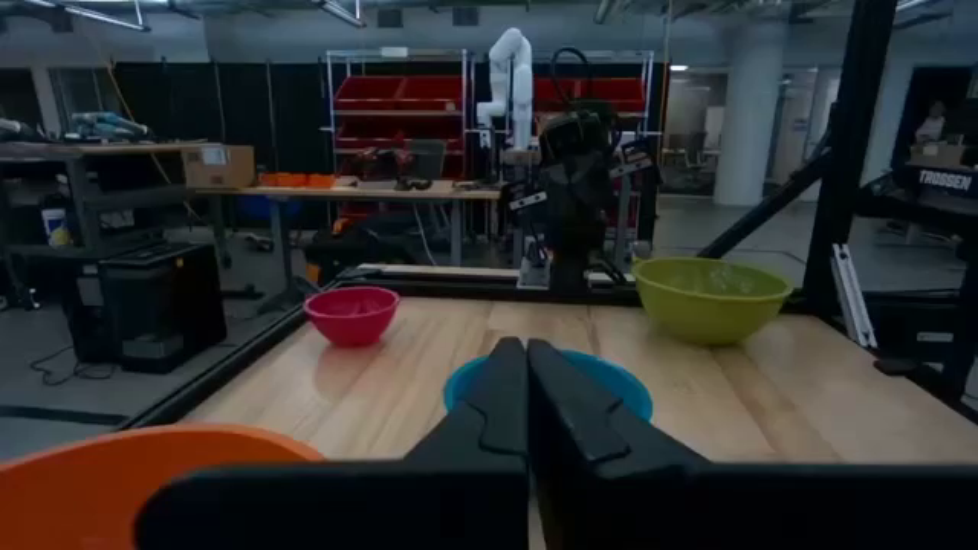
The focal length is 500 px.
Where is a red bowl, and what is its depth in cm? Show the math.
Position in the image: (347, 323)
Edge pixels: (310, 320), (394, 313)
Size in the image = sqrt((394 - 310)**2 + (320 - 313)**2) = 84 px
Actual size ~ 9.6 cm
Depth = focal length * actual size / size in the image = 500 * 9.6 / 84 = 57.1 cm
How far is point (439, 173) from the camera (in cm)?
321.2
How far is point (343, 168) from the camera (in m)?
3.262
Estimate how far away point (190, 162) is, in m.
2.601
